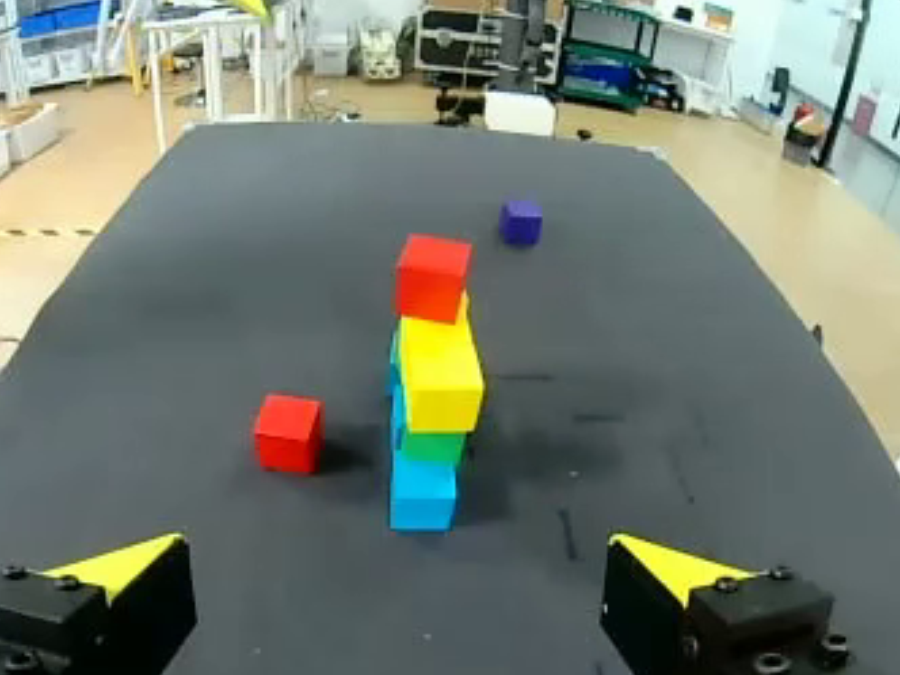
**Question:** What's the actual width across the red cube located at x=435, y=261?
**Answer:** 0.032 metres

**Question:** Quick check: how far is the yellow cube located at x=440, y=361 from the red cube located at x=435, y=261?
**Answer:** 0.047 metres

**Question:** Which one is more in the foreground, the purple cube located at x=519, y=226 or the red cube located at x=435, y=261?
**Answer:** the red cube

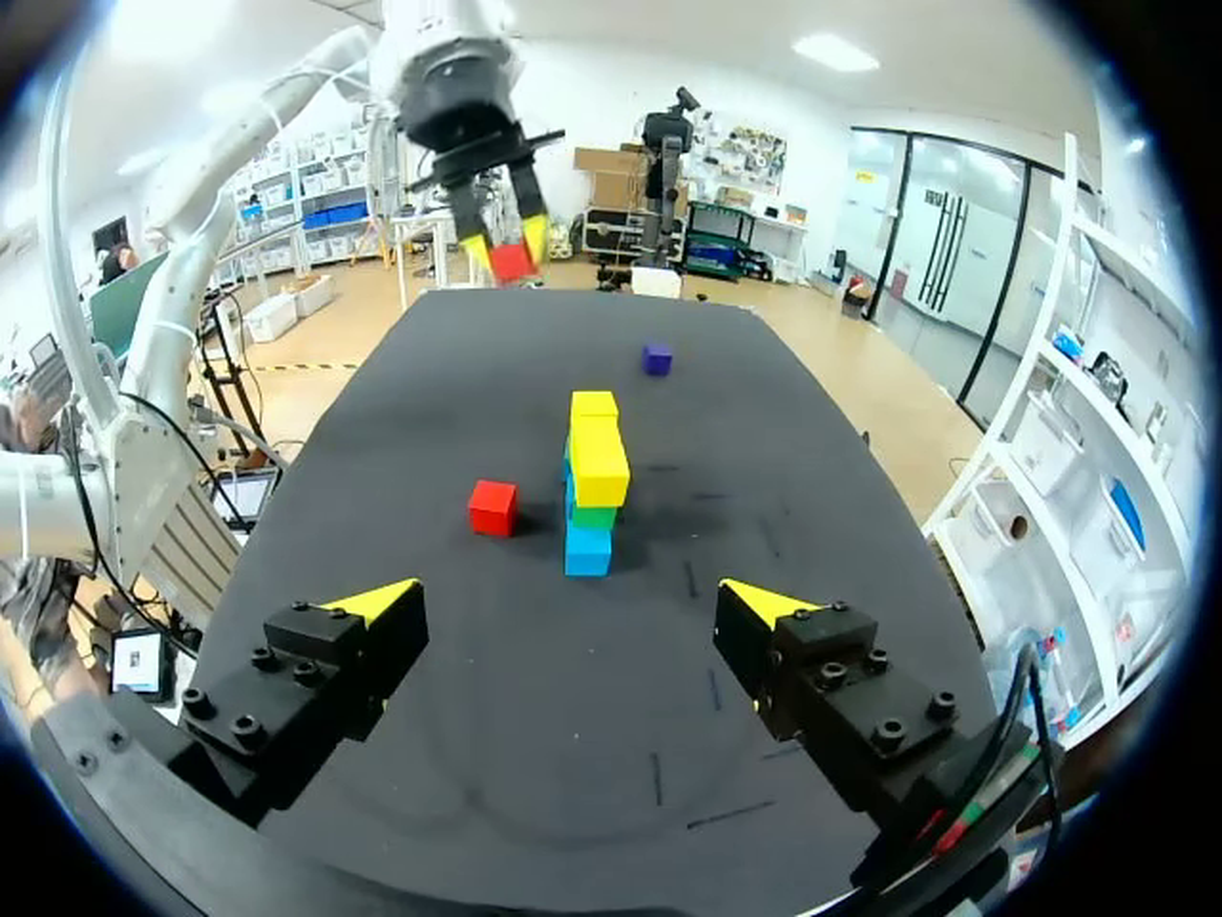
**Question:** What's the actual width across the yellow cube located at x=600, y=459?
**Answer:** 0.034 metres

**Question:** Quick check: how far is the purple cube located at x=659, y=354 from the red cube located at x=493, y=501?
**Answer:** 0.310 metres

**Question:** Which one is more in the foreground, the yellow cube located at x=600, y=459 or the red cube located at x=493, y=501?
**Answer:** the yellow cube

